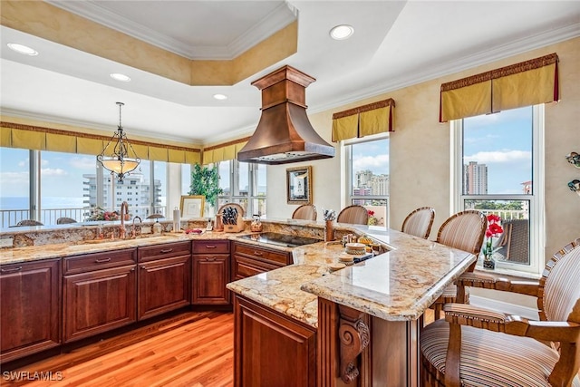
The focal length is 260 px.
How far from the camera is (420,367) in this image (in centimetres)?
115

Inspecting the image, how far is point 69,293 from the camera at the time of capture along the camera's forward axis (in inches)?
91.5

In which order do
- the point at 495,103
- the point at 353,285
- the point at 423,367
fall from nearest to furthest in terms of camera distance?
the point at 353,285 < the point at 423,367 < the point at 495,103

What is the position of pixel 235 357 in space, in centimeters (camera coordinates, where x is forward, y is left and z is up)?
(136, 28, -85)

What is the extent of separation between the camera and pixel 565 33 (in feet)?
8.21

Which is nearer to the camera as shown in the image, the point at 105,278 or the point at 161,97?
the point at 105,278

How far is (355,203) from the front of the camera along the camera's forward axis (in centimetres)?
427

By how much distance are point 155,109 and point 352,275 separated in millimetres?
5078

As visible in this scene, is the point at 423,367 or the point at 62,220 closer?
the point at 423,367

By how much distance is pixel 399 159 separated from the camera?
143 inches

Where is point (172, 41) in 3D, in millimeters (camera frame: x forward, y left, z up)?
(2623, 1174, 1523)

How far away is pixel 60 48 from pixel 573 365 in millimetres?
3540

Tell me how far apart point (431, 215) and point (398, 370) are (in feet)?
4.81

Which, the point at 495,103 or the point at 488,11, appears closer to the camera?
the point at 488,11

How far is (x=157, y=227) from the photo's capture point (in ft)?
11.1

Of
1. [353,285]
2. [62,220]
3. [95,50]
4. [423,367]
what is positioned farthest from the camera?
[62,220]

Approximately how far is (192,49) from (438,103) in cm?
296

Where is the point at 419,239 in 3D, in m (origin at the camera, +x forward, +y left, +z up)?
(1.84, -0.91, -0.32)

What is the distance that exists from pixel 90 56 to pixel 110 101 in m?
2.55

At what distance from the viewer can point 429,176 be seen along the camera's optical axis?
3377 millimetres

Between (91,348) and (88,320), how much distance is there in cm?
25

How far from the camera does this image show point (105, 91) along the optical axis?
13.0 ft

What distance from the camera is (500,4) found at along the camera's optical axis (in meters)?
2.18
